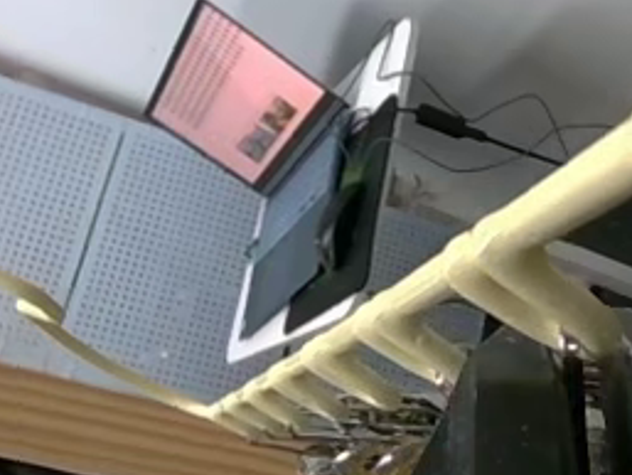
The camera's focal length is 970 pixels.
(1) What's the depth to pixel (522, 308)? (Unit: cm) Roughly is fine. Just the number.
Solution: 9
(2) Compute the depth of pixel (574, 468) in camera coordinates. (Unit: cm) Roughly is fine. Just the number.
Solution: 7
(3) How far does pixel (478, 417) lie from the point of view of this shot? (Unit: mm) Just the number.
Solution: 75
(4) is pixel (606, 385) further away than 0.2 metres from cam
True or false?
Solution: False.
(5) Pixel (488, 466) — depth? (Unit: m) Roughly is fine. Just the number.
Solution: 0.07
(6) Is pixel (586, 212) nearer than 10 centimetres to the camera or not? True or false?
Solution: True.
